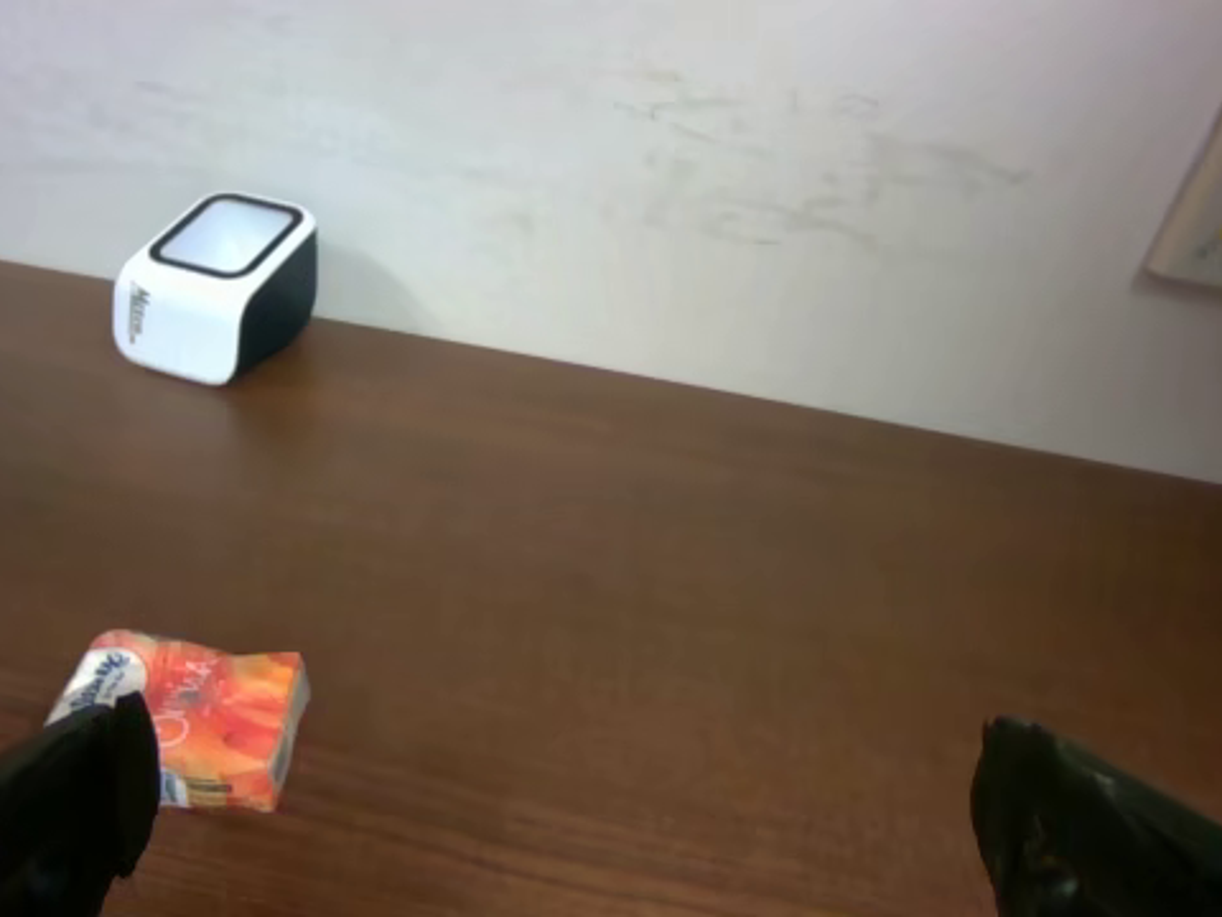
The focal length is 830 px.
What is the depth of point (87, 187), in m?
0.616
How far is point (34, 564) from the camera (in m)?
0.358
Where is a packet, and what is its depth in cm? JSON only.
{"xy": [227, 699], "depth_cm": 27.6}
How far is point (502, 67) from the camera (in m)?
0.541
